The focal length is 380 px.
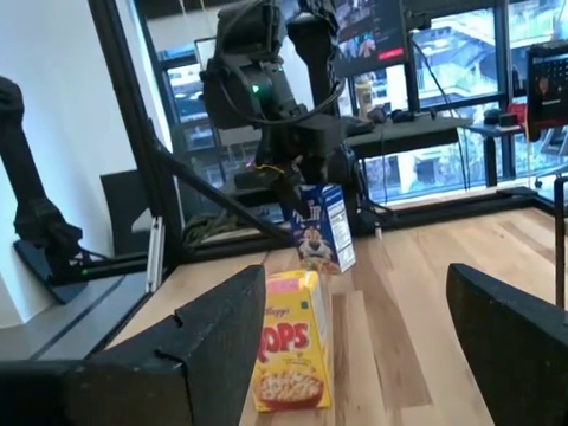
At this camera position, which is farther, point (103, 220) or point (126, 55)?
point (103, 220)

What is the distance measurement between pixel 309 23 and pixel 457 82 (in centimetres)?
348.1

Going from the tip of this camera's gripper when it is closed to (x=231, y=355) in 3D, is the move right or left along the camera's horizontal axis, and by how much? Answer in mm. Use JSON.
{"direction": "left", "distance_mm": 33}

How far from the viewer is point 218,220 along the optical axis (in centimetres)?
101.0

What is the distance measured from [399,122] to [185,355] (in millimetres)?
1392

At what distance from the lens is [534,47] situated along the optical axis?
1.957 meters

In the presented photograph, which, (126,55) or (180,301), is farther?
(126,55)

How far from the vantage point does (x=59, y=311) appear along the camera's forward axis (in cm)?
307.7

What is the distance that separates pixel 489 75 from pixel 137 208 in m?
3.611

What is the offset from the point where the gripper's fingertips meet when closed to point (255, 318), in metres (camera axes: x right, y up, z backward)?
(-0.029, -0.007, 0.012)

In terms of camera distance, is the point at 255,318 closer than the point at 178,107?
Yes

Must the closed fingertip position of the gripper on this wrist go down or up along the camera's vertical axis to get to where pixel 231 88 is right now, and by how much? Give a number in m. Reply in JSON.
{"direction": "up", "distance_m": 0.154}

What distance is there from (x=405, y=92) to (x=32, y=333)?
2.872 meters

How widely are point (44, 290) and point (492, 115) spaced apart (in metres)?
3.617

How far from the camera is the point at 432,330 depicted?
0.423 m

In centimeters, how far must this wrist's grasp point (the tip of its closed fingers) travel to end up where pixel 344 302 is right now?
44.1

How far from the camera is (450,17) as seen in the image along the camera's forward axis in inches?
135.35

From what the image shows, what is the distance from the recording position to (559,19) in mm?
3227

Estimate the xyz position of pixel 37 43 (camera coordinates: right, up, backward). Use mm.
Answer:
(-2104, 1458, -3511)

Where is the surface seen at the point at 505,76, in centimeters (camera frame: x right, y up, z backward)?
(212.9, 131.5, -346.1)

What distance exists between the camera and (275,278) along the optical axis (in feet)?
1.121

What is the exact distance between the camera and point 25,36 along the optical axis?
342.3 cm

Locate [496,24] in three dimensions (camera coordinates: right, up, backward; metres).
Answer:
(1.980, 1.765, -3.368)

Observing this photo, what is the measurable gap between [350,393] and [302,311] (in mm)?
105

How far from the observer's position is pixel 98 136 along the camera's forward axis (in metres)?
3.822

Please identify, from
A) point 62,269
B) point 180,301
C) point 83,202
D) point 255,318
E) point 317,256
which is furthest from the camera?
point 83,202

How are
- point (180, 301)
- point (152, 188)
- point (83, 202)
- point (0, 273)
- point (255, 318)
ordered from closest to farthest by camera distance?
point (255, 318) → point (180, 301) → point (152, 188) → point (0, 273) → point (83, 202)
